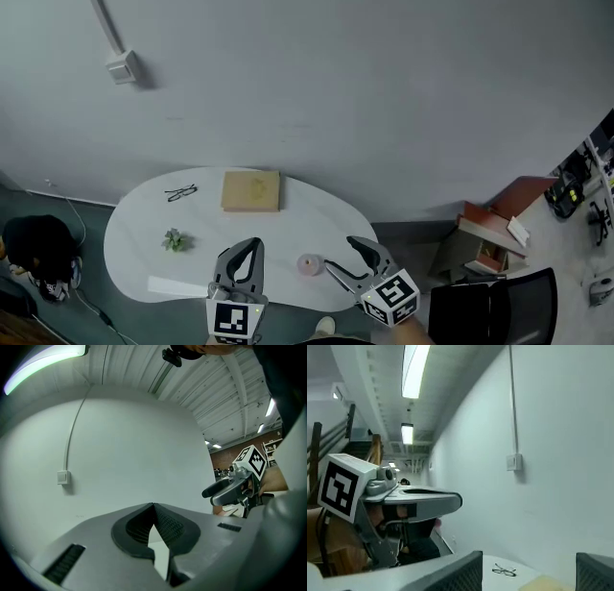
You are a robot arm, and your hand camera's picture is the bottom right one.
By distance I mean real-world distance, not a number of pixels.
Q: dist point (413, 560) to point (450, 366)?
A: about 2.53 m
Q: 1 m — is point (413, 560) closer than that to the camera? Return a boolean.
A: false
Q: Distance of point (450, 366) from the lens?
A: about 1.82 m
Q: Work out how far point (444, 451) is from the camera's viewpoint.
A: about 2.76 m
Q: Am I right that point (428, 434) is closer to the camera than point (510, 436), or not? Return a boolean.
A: false
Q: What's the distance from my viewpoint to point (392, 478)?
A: about 0.27 m
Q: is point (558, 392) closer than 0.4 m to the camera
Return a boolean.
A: false
